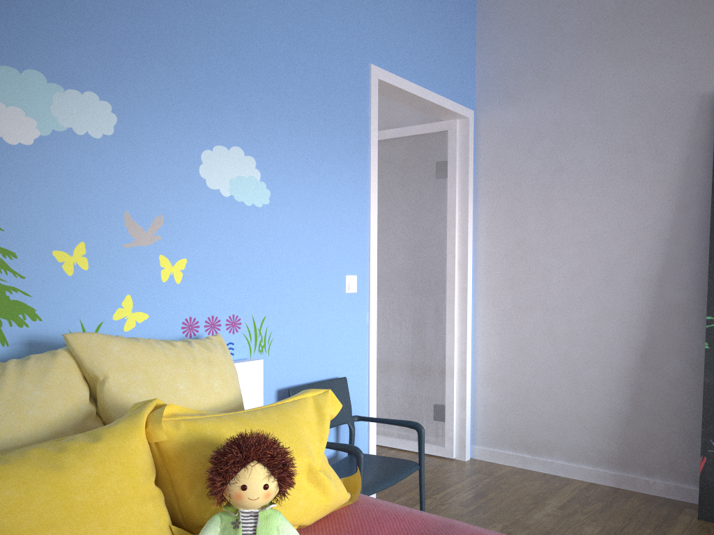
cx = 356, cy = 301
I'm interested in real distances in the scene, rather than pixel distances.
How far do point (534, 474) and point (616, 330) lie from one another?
3.08ft

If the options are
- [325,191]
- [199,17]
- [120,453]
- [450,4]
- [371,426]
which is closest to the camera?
[120,453]

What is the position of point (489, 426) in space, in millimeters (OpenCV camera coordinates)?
(809, 763, 3759)

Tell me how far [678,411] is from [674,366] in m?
0.23

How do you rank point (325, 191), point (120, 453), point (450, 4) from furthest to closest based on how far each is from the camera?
point (450, 4), point (325, 191), point (120, 453)

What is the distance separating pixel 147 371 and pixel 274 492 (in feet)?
1.79

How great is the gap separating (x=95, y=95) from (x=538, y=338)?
263 centimetres

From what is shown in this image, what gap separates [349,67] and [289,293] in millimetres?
1096

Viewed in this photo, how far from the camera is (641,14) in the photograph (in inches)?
125

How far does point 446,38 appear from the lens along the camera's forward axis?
3.47m

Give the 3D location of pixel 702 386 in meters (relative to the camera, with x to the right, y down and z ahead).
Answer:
(1.70, 0.42, 3.04)

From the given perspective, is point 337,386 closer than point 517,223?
Yes

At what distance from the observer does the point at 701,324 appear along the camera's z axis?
3.04 metres

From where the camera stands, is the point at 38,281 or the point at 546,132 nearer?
the point at 38,281

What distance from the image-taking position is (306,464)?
1561 millimetres

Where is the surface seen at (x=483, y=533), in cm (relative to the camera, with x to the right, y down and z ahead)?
(33, 60, 159)

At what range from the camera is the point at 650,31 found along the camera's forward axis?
3145 millimetres

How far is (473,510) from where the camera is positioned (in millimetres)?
2960

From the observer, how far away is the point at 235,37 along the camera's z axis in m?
2.28

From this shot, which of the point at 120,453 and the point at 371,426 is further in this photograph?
the point at 371,426

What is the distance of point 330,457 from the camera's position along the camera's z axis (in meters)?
2.77

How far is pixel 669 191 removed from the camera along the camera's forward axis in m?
3.11

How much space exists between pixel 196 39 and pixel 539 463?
9.28ft
